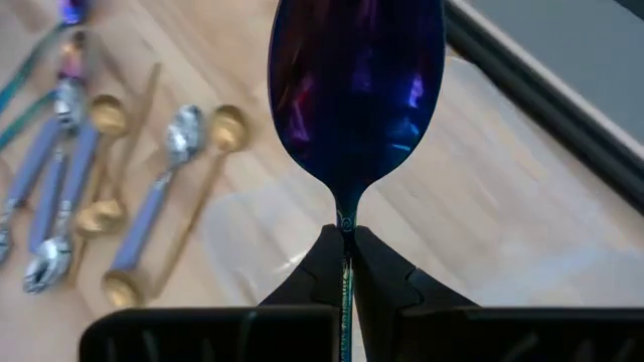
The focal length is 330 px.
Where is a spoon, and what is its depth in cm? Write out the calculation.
Position in the image: (184, 141)
Endpoints: (115, 304), (195, 107)
Size in pixels = sqrt((195 - 115)**2 + (304 - 107)**2) = 213 px
Actual size ~ 17.8 cm
Depth = focal length * actual size / size in pixels = 330 * 17.8 / 213 = 27.6 cm
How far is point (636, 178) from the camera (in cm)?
23.0
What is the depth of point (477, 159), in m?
0.257
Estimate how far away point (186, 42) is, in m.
0.319
